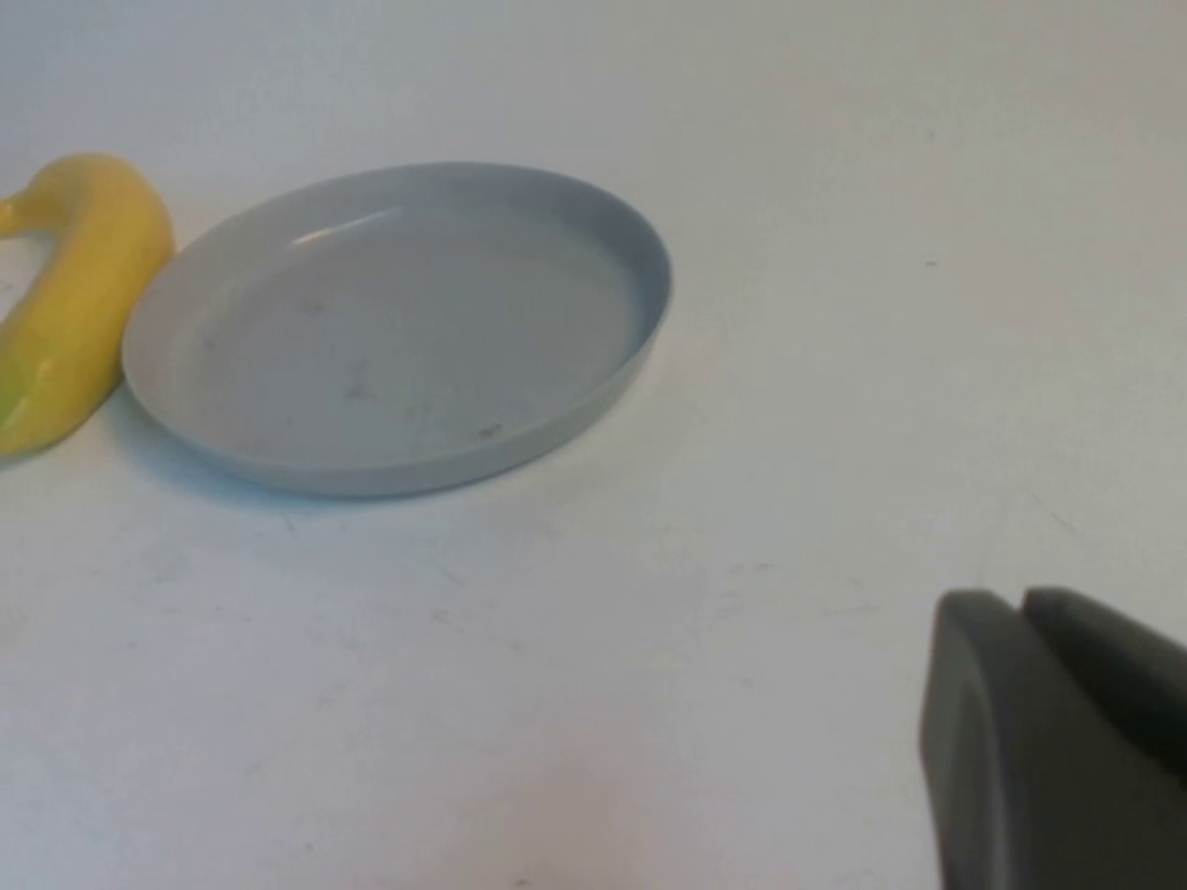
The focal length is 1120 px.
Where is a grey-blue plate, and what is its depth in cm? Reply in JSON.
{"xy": [399, 334], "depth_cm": 41.3}
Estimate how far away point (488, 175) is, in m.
0.467
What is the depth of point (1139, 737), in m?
0.086
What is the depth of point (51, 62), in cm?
66.7
